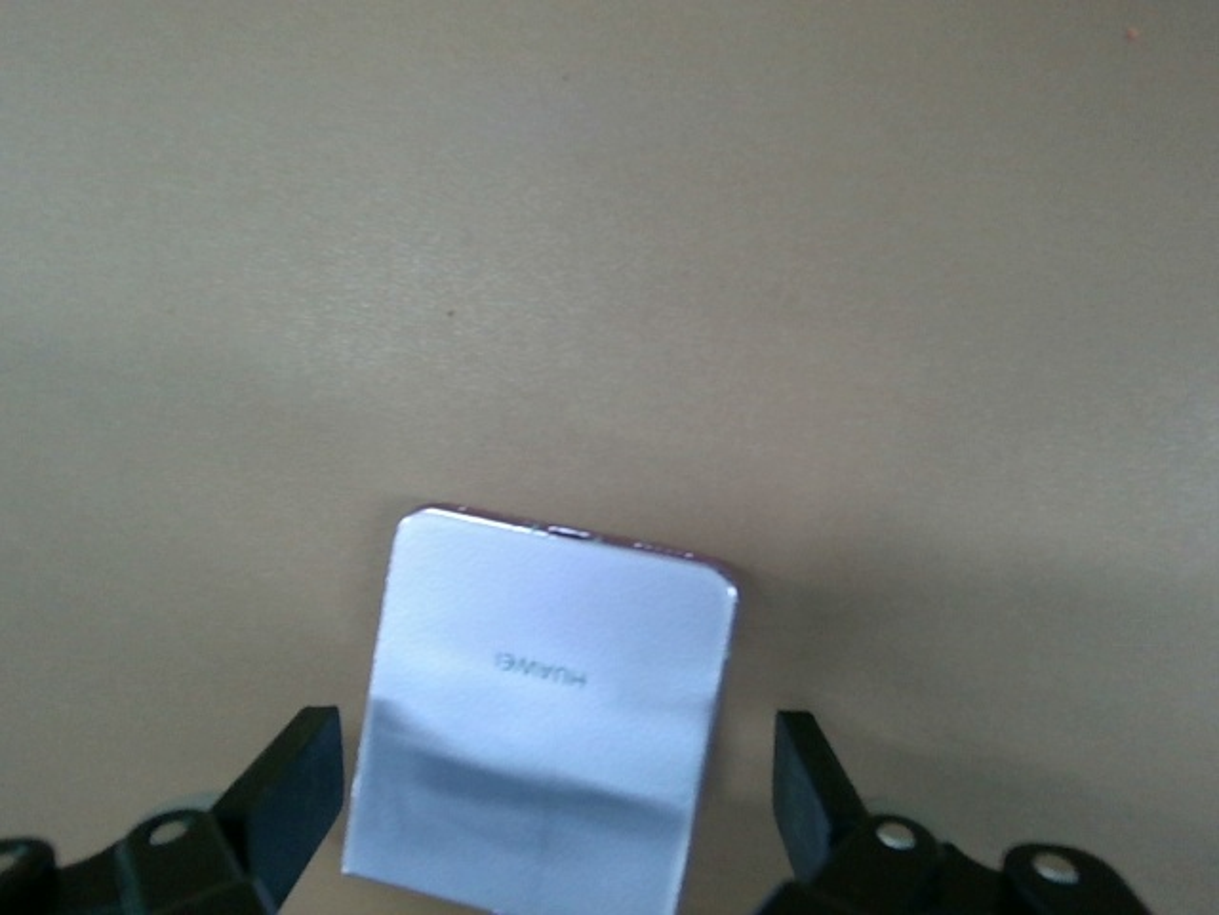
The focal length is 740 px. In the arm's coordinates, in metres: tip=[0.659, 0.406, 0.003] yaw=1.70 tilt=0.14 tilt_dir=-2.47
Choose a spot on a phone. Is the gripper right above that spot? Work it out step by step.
Phone: at (543, 715)
Going straight down, the gripper lands at: (565, 728)
Offset right in the image ≈ -0.004 m
Offset up in the image ≈ 0.006 m
Image right, in the arm's axes = (cos(yaw), sin(yaw)) = (cos(1.70), sin(1.70)) = (-0.129, 0.992)
Image up, in the arm's axes = (-sin(yaw), cos(yaw)) = (-0.992, -0.129)
Move = offset right · image right + offset up · image up = -0.004 · (-0.129, 0.992) + 0.006 · (-0.992, -0.129) = (-0.005, -0.005) m
Goal = tip + move = (0.659, 0.406) + (-0.005, -0.005) = (0.654, 0.401) m
Length of the move = √((-0.005)² + (-0.005)²) = 0.007 m
Lined up (within 0.02 m)? 0.007 < 0.02, so yes
